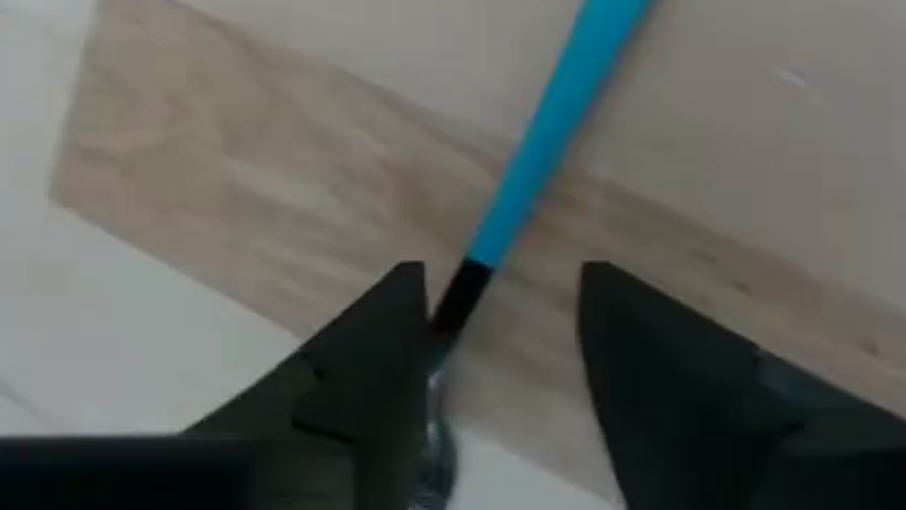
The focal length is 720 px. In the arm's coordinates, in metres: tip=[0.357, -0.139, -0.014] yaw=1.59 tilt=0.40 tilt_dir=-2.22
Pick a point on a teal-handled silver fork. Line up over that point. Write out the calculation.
Teal-handled silver fork: at (613, 9)
Where the gripper would land: (506, 295)
Offset right in the picture ≈ 0.017 m
Offset up in the picture ≈ 0.042 m
Picture right, in the arm's axes = (cos(yaw), sin(yaw)) = (cos(1.59), sin(1.59)) = (-0.019, 1.000)
Picture up, in the arm's axes = (-sin(yaw), cos(yaw)) = (-1.000, -0.019)
Move = offset right × picture right + offset up × picture up = 0.017 × (-0.019, 1.000) + 0.042 × (-1.000, -0.019) = (-0.042, 0.016) m
Target = tip + move = (0.357, -0.139) + (-0.042, 0.016) = (0.315, -0.123) m
Length of the move = √((-0.042)² + 0.016²) = 0.045 m
Lined up to begin with (within 0.02 m)? 0.045 ≥ 0.02, so no
